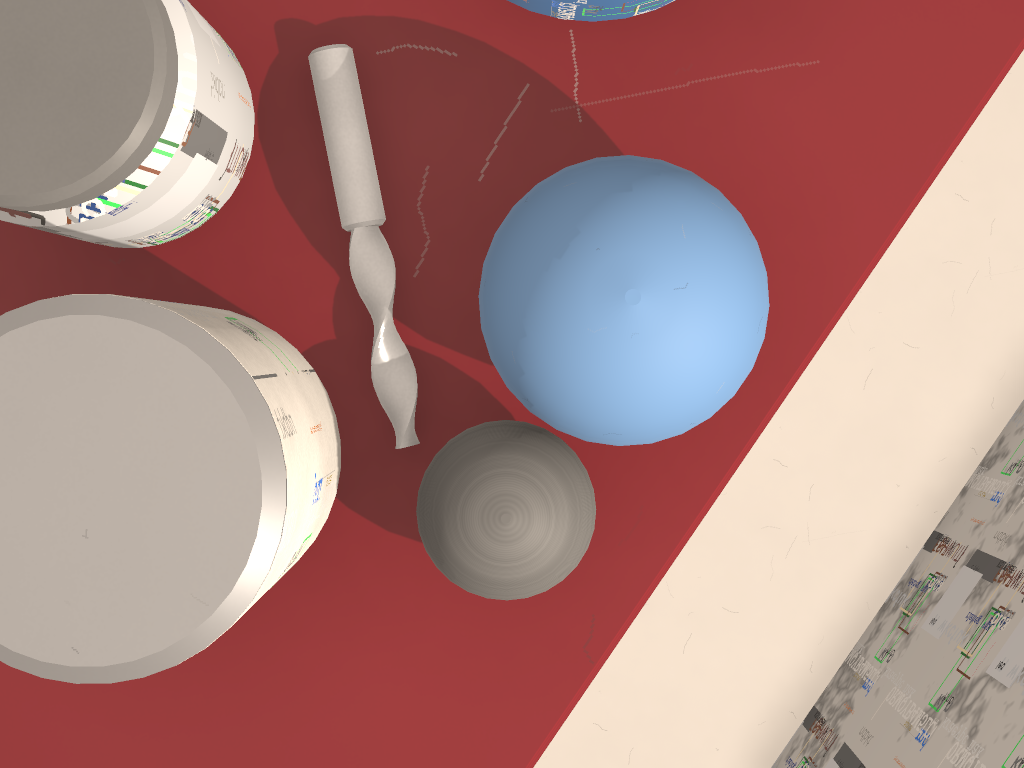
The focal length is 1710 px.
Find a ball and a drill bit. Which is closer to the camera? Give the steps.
Ball: pixel (624, 300), depth ≈ 36.1 cm
Drill bit: pixel (365, 229), depth ≈ 41.8 cm
Comparison: 36.1 < 41.8
Closer to the camera: ball
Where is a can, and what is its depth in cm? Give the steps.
Location: (149, 480)
Edge pixels: (170, 302), (170, 667)
Apparent size = 667 - 302 = 365 px
Physical size ≈ 6.9 cm
Distance = focal length · physical size / apparent size = 1710 · 6.9 / 365 = 32.3 cm
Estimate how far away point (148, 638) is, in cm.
31.9
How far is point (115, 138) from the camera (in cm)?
32.5
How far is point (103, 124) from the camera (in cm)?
32.5
